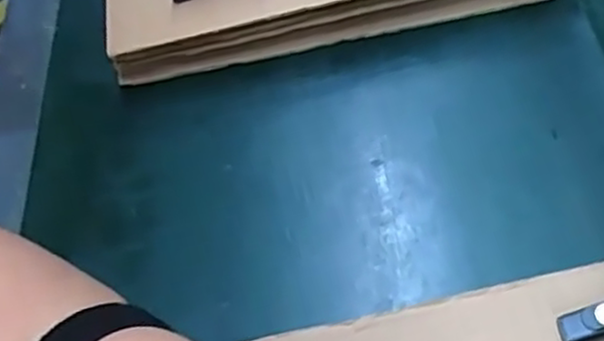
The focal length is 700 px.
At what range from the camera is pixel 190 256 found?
0.406 m

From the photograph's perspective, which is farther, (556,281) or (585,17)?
(585,17)

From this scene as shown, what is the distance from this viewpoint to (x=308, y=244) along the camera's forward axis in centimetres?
39.6

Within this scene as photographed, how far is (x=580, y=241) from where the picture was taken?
356mm

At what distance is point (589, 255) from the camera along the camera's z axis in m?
0.352

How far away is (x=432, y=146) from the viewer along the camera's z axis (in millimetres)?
411

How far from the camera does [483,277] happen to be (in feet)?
1.178

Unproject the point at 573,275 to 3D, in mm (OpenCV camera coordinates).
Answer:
(139, 55, 348)

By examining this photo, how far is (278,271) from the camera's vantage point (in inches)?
15.39

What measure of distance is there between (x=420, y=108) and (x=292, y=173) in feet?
0.284

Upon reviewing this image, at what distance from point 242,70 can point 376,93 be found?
92 mm

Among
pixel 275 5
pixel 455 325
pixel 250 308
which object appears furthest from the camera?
pixel 275 5

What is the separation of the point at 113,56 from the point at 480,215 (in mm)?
242

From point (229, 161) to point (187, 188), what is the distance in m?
0.027

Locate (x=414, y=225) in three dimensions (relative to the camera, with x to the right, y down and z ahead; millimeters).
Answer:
(62, 31, 387)

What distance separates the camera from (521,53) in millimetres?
434

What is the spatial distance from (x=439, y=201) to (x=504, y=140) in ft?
0.179

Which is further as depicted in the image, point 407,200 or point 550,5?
point 550,5

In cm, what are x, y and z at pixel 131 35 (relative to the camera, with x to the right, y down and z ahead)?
(-10.1, -8.3, 44.4)

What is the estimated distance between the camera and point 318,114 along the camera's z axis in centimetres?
44.2

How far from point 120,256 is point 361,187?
13.6 centimetres

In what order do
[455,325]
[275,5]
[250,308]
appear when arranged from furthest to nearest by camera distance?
[275,5] > [250,308] > [455,325]

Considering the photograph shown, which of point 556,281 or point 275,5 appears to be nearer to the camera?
point 556,281
